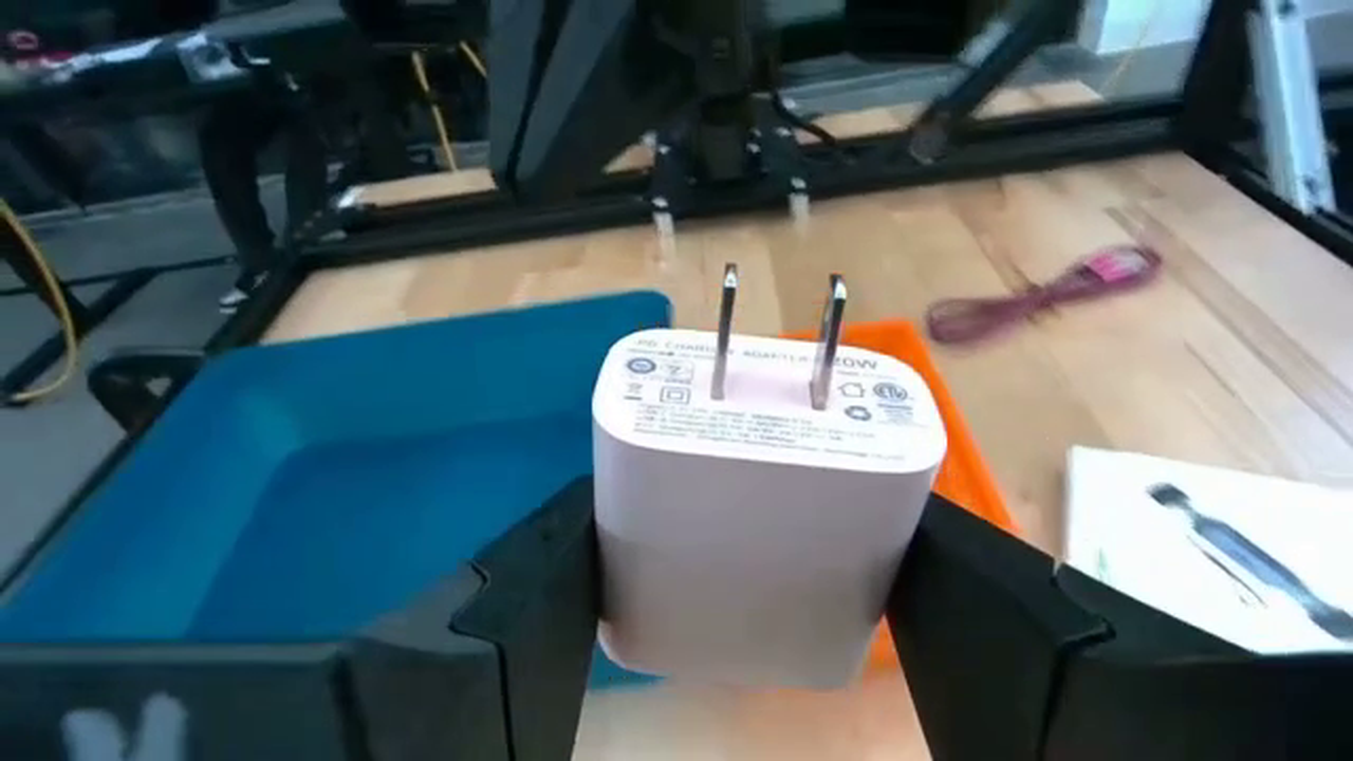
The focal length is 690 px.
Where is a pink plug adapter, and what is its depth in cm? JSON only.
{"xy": [764, 497], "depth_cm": 8.2}
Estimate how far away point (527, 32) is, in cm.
15.0
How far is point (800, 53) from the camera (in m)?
0.76
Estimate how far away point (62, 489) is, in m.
1.61
